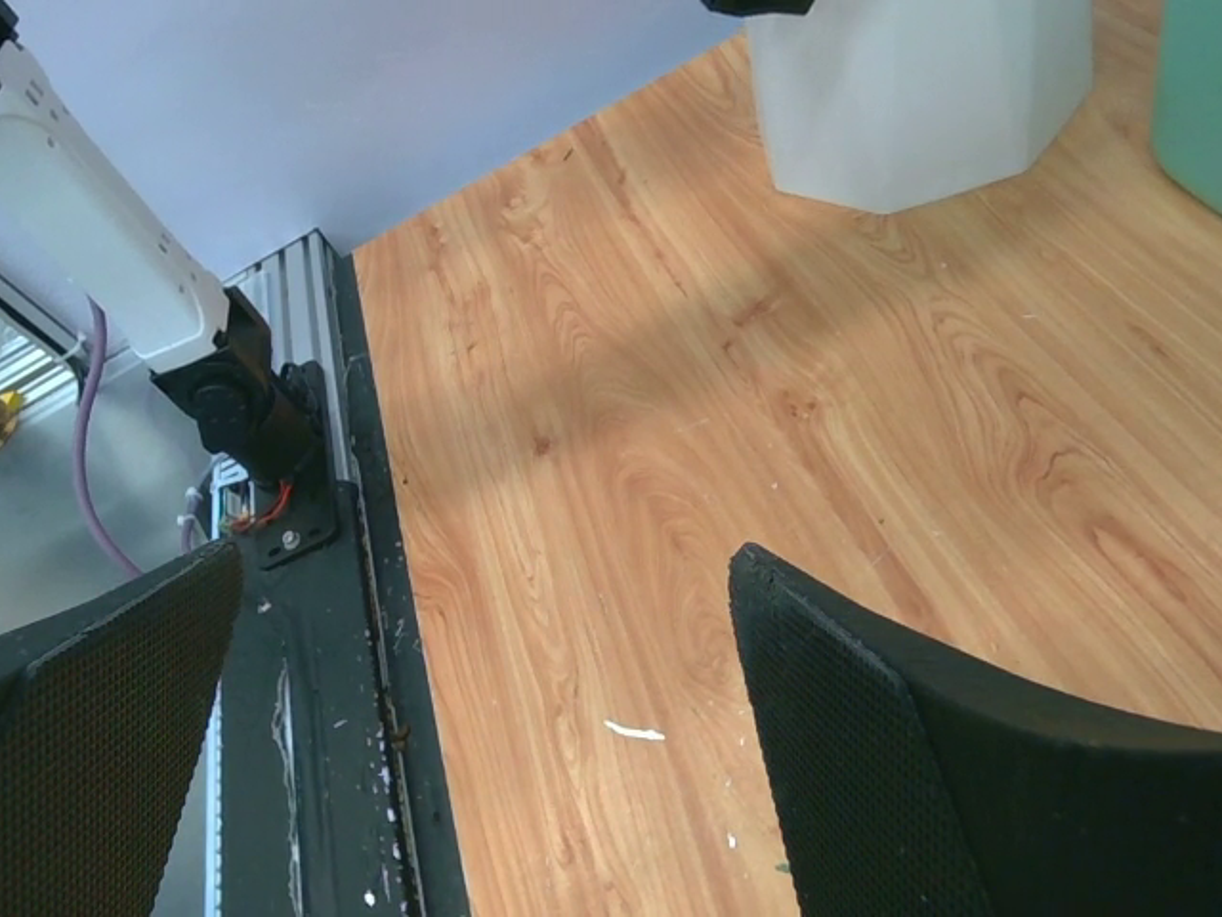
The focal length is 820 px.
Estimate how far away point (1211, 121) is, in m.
0.419
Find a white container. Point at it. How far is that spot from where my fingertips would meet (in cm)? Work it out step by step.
Where the fingertips would meet: at (482, 562), depth ≈ 14.9 cm
White container: at (919, 94), depth ≈ 49.2 cm
Ahead = object depth - fingertip depth = 49.2 - 14.9 = 34.3 cm
Right of the fingertips ≈ 25.0 cm
Down from the fingertips ≈ -23.6 cm
Straight-line distance = √(ahead² + right² + down²) = √(34.3² + 25.0² + (-23.6)²) = 48.6 cm
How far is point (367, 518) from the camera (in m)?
0.603
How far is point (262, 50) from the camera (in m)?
0.726
